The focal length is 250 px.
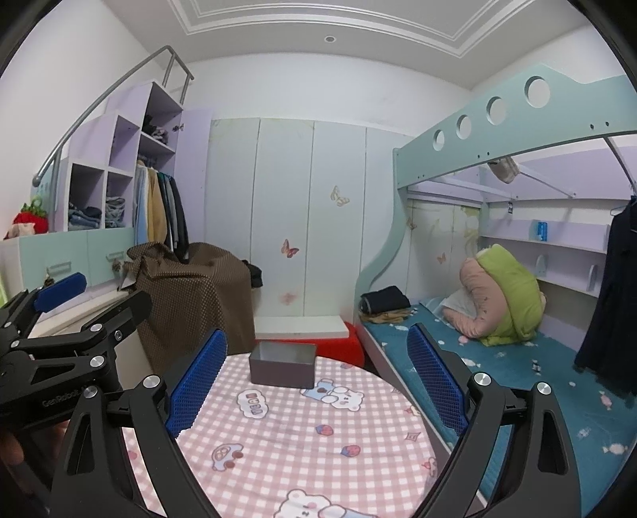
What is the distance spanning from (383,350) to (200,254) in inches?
49.37

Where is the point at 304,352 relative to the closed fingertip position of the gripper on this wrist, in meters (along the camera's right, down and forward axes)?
(-0.021, 0.174, 0.440)

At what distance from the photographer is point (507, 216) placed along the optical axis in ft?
5.072

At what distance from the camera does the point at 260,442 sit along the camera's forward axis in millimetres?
330

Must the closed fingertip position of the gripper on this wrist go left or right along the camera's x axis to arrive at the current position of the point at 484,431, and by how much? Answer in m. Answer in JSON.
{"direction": "right", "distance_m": 0.050}

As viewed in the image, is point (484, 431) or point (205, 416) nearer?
point (484, 431)

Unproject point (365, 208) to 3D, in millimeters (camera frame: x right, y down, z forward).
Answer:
(393, -424, 1775)

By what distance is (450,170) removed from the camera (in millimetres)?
1021

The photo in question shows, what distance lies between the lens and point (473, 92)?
66.61 inches

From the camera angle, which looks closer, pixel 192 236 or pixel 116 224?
pixel 116 224

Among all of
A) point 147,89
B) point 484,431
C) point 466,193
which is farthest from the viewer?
point 466,193

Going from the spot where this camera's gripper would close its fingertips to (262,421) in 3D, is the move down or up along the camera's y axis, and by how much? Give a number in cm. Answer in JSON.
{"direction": "down", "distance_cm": 25.4}

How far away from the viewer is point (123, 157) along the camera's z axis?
969mm

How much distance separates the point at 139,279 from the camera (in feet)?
3.102

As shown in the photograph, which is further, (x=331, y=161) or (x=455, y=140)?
(x=331, y=161)

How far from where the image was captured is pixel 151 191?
1.137 meters

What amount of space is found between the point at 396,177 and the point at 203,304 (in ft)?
5.197

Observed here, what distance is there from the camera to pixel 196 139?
4.912 feet

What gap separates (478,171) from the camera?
176.2cm

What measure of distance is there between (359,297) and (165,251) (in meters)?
1.384

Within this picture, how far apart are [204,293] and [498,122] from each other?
147.7cm

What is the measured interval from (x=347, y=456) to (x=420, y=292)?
5.965ft

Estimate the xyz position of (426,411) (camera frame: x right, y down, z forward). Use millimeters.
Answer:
(427, 551, 733)

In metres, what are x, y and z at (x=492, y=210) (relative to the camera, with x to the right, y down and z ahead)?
(1.626, -0.488, 1.746)

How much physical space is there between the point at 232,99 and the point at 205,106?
0.747ft

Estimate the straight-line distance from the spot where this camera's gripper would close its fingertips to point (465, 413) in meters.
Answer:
0.087

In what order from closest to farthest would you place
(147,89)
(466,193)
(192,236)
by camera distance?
(147,89) → (192,236) → (466,193)
